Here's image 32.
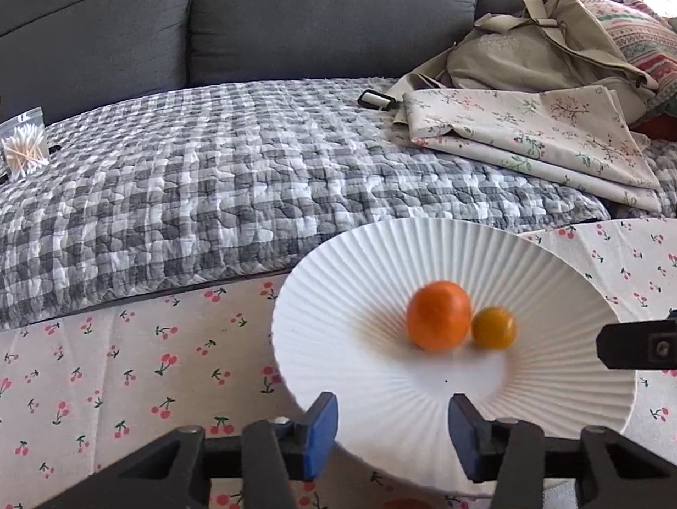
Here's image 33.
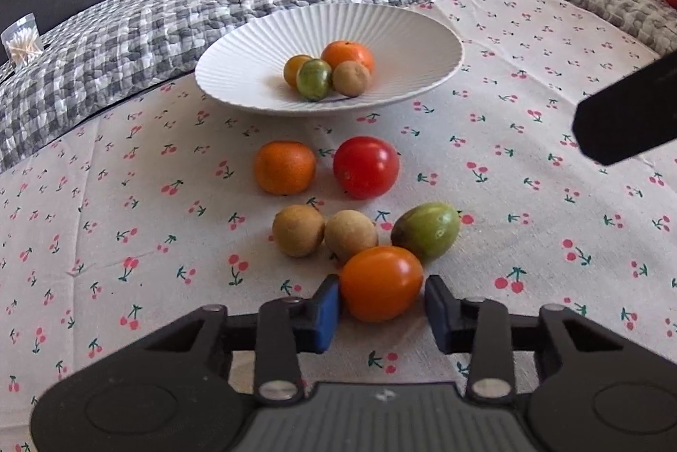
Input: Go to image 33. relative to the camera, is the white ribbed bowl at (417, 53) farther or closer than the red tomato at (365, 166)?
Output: Farther.
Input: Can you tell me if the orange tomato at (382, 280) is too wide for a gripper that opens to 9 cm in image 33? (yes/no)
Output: No.
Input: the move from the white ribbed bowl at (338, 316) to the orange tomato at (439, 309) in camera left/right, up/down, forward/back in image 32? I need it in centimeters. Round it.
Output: 6 cm to the right, 0 cm up, 1 cm back.
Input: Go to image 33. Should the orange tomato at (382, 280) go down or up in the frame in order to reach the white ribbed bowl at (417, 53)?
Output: Up.
